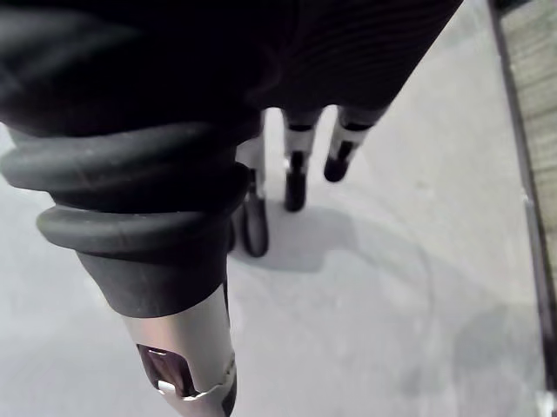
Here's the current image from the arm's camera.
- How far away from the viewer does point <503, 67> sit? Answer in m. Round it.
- About 0.55 m
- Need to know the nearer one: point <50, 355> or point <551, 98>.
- Point <50, 355>
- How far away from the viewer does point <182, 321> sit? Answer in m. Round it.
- About 0.07 m
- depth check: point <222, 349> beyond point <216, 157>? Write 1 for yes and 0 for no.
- 1
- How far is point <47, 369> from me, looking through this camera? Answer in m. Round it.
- About 0.09 m
